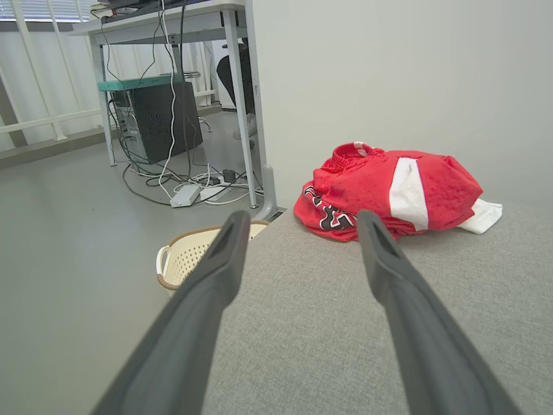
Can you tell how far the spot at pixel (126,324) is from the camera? about 77.5 centimetres
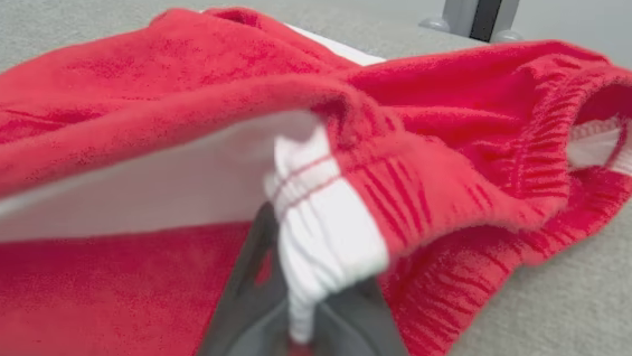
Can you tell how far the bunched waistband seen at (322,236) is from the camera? about 8.0 centimetres
